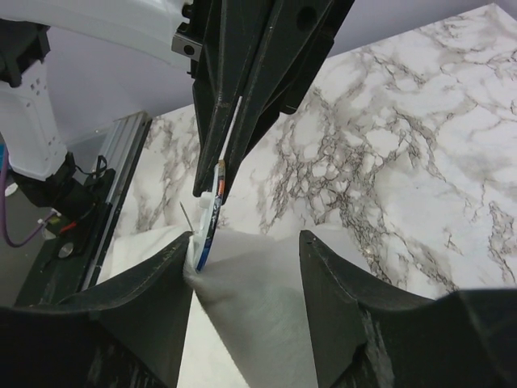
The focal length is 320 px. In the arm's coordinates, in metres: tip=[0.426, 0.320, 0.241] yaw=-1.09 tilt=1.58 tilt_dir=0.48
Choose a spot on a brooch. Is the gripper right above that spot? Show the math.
Brooch: pixel (208, 214)
Going straight down, the gripper lands at: (247, 237)
Offset right in the image ≈ 0.002 m
Offset up in the image ≈ -0.017 m (as if seen from straight overhead; perspective puts the point's pixel above the landing spot)
Image right, in the arm's axes = (cos(yaw), sin(yaw)) = (cos(-1.09), sin(-1.09)) = (0.462, -0.887)
Image up, in the arm's axes = (-sin(yaw), cos(yaw)) = (0.887, 0.462)
Move = offset right × image right + offset up × image up = 0.002 × (0.462, -0.887) + (-0.017) × (0.887, 0.462) = (-0.014, -0.010) m
New position = tip + move = (0.426, 0.320) + (-0.014, -0.010) = (0.412, 0.310) m
Length of the move = √((-0.014)² + (-0.010)²) = 0.017 m
Lined up (within 0.02 m)? 0.017 < 0.02, so yes
